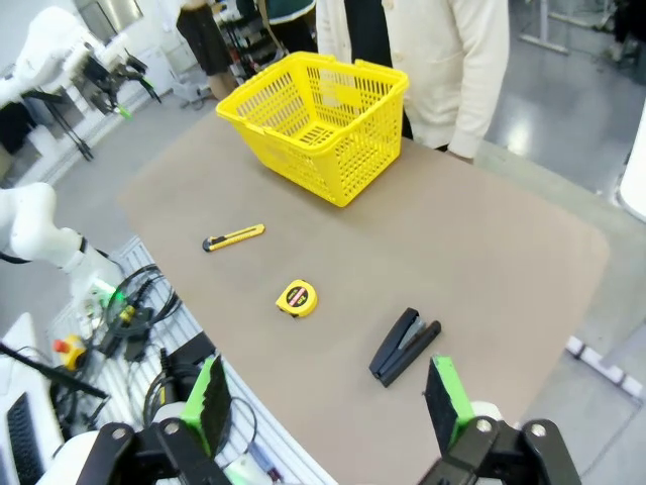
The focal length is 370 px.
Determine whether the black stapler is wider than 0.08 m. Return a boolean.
false
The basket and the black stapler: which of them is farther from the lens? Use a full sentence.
Ranking the basket and the black stapler by depth, the farther comes out as the basket.
